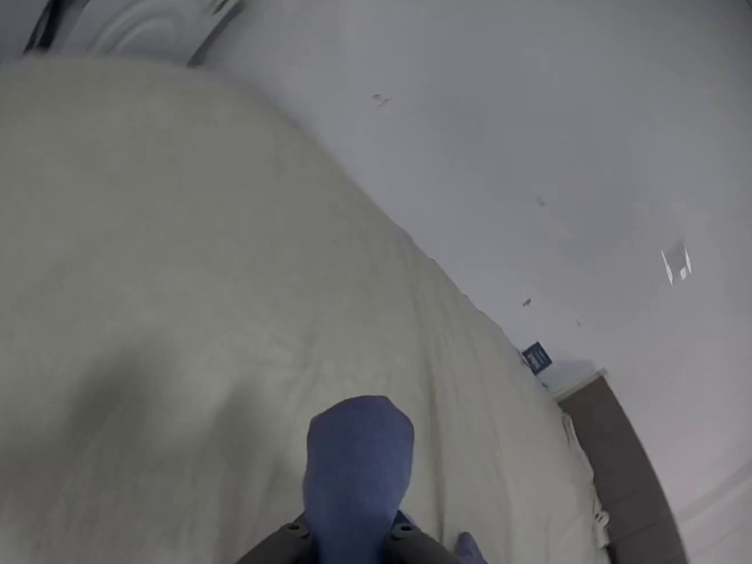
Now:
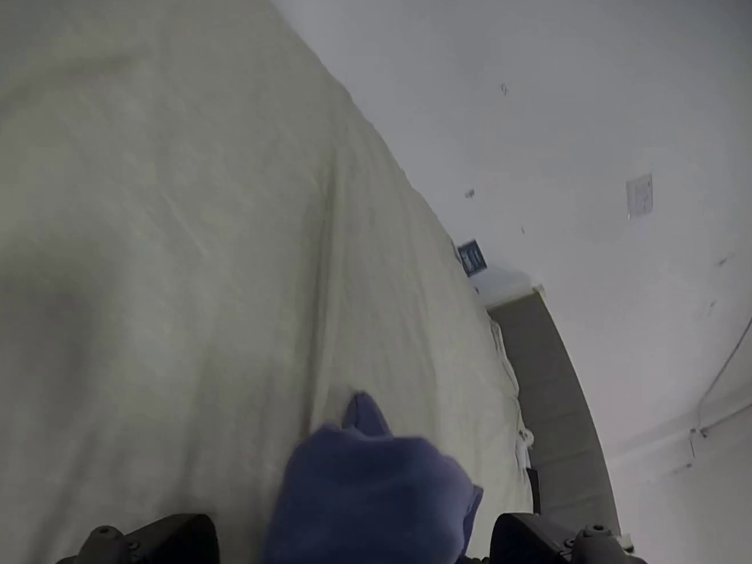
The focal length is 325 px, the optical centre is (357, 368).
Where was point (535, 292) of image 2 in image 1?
[600, 376]
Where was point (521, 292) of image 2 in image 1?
[586, 379]
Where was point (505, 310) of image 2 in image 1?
[574, 398]
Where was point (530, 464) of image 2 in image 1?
[608, 541]
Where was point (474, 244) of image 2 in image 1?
[537, 345]
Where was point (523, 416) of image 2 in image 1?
[600, 498]
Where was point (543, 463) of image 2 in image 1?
[621, 537]
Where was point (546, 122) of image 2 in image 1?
[577, 221]
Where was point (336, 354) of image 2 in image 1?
[440, 515]
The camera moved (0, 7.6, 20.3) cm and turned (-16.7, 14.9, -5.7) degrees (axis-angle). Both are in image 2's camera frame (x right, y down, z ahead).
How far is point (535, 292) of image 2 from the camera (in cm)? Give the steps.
Same point in image 1: (600, 376)
Lens distortion: too large to triangulate
Depth: about 139.1 cm
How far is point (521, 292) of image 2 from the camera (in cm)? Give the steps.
Same point in image 1: (586, 379)
Lens distortion: too large to triangulate
Depth: about 144.4 cm
